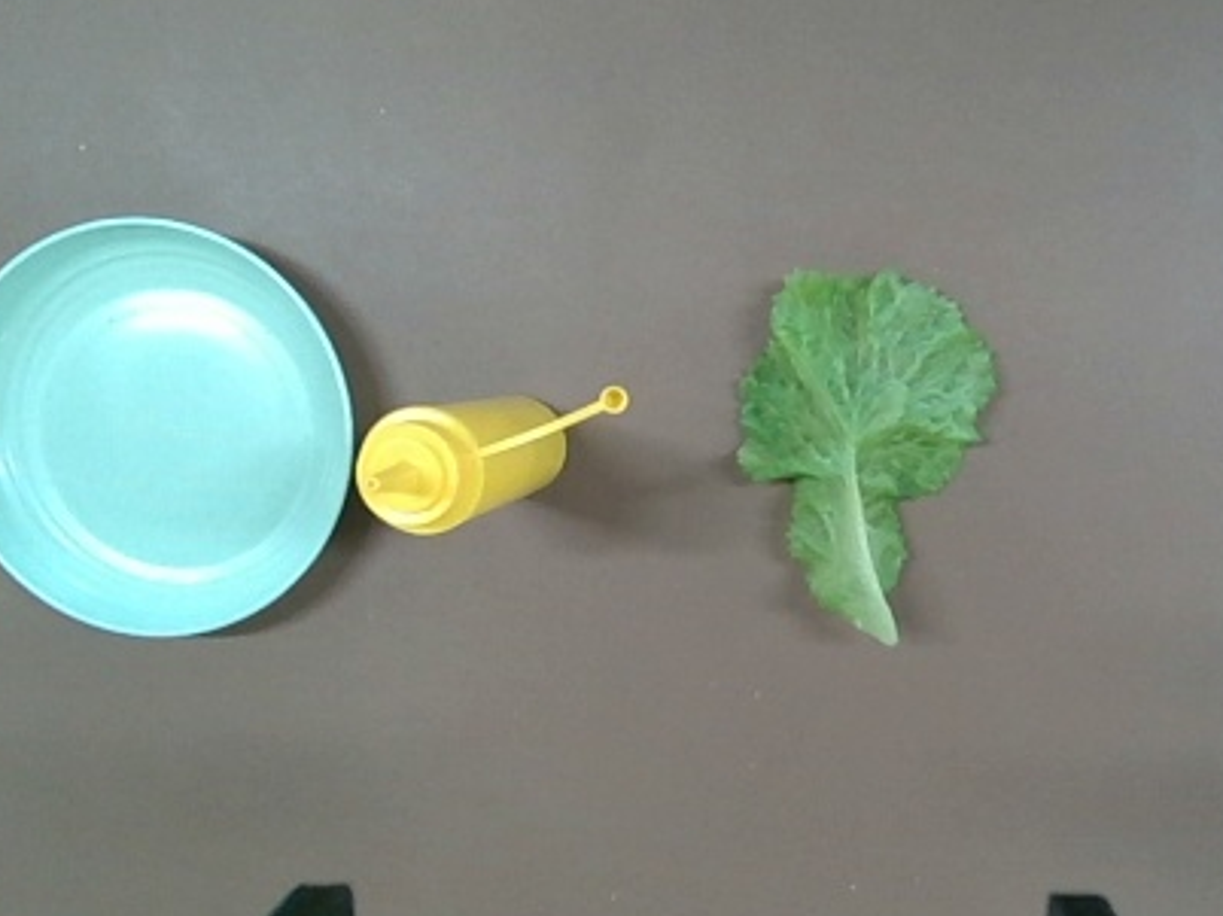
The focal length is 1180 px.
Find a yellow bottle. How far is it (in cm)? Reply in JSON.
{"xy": [433, 464], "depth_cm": 42.1}
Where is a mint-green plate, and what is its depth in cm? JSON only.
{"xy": [150, 427], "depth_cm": 57.2}
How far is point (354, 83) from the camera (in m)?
0.556
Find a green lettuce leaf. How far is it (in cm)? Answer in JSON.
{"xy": [865, 394], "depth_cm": 54.3}
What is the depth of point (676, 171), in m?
0.556
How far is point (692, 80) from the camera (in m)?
0.550
